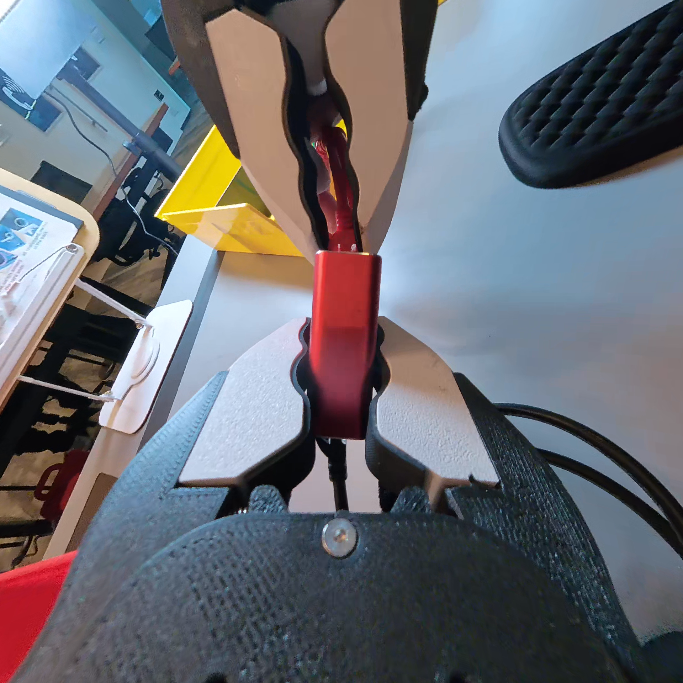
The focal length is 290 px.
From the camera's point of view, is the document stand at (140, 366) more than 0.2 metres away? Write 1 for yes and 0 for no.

1

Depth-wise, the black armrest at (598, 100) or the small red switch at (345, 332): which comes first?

small red switch

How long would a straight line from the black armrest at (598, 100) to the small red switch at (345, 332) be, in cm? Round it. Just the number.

29

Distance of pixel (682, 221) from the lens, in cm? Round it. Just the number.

17

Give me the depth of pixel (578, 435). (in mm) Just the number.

157

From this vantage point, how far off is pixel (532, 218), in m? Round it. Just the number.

0.23

